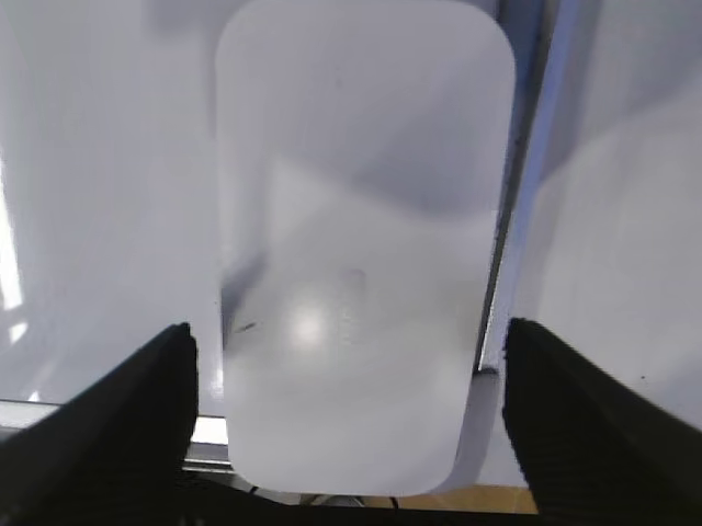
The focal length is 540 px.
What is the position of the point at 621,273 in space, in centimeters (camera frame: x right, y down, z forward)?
(8.5, 1.0, 17.2)

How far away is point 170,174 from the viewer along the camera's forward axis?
0.156m

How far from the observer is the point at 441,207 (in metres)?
0.118

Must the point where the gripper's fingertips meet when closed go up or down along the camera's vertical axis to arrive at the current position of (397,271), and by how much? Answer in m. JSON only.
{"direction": "up", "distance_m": 0.019}

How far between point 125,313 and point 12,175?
0.168 feet

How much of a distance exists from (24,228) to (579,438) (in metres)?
0.158

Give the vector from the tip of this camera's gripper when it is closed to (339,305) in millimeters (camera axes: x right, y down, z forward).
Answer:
(-2, -11, 4)

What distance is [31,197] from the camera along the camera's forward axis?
0.158 meters

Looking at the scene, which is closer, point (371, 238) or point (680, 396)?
point (371, 238)

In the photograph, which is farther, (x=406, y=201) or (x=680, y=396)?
(x=680, y=396)

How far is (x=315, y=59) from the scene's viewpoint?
110 millimetres

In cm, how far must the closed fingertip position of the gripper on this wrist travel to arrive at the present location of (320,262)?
2.2

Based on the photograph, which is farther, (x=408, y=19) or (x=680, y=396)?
(x=680, y=396)

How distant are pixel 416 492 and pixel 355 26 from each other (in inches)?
4.86

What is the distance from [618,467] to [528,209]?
0.098m

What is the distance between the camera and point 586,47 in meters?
0.146

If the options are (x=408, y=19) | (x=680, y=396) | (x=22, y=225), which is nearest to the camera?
(x=408, y=19)

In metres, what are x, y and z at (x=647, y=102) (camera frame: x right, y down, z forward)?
(0.082, -0.039, 0.152)

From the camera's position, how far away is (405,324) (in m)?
0.128

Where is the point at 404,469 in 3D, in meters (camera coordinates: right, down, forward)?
(0.014, 0.062, 0.148)

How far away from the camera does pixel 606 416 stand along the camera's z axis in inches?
3.15

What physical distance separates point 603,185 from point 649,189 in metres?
0.014

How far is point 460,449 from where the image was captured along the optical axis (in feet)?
0.568

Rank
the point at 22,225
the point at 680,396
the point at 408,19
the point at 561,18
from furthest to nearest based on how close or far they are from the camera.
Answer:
1. the point at 680,396
2. the point at 22,225
3. the point at 561,18
4. the point at 408,19

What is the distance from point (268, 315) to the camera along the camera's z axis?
0.413 feet

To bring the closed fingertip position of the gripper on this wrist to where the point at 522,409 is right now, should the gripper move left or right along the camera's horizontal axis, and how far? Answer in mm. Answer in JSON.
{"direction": "right", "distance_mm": 35}

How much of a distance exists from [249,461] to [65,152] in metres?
0.100
